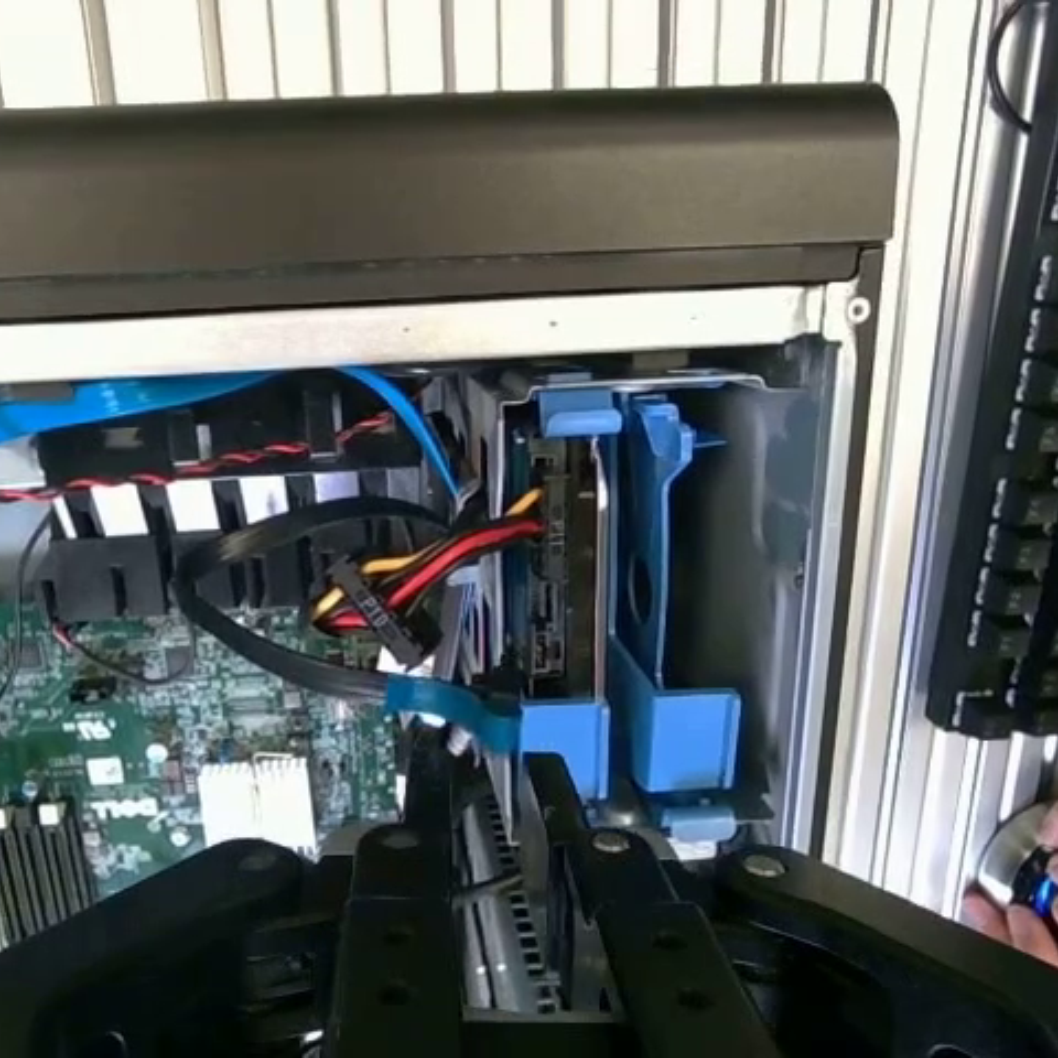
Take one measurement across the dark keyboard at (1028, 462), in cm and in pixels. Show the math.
Real span ≈ 24.2 cm
Edges: (1028, 144), (1028, 732)
Span in the image = 732 − 144 = 588 px
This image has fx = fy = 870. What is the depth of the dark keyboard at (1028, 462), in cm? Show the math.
Distance = focal length × real span / span in the image = 870 × 24.2 / 588 = 35.8 cm
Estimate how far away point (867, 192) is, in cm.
16.5
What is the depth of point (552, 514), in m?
0.188
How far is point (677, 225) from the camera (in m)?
0.165
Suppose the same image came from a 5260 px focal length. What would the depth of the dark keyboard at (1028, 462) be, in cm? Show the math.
Distance = focal length × real span / span in the image = 5260 × 24.2 / 588 = 216.5 cm
